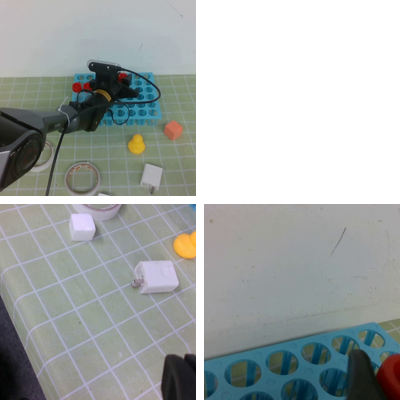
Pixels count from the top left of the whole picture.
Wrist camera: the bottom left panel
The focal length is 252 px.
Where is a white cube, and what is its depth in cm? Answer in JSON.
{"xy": [82, 227], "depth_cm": 38.0}
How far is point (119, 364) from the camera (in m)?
0.34
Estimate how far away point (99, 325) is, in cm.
35.0
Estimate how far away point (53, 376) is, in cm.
31.0
